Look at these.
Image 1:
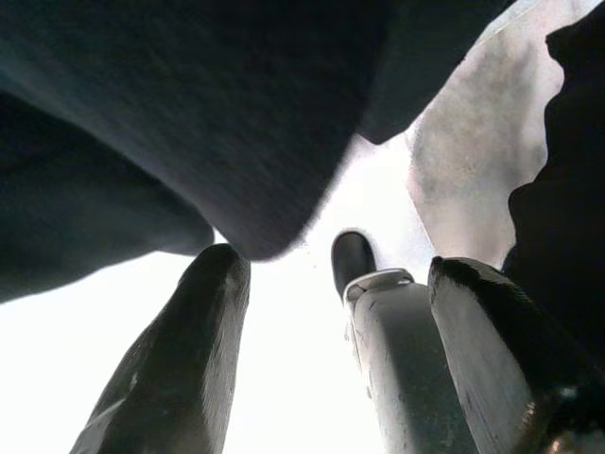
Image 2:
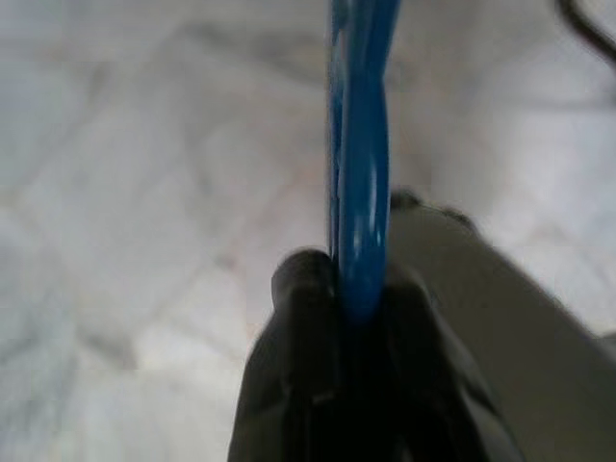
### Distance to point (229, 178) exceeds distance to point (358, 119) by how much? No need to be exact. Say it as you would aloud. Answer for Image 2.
five hundred fifty-three millimetres

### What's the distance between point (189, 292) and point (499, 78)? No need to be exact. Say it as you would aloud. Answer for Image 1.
six hundred ninety-nine millimetres

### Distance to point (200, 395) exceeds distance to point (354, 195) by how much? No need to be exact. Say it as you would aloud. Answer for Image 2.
five hundred eighty-five millimetres

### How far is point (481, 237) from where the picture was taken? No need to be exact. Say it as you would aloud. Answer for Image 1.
six hundred thirty-three millimetres

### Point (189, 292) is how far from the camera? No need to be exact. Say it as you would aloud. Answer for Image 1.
seventy-one millimetres

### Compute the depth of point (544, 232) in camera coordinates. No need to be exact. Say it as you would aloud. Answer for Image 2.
six hundred one millimetres

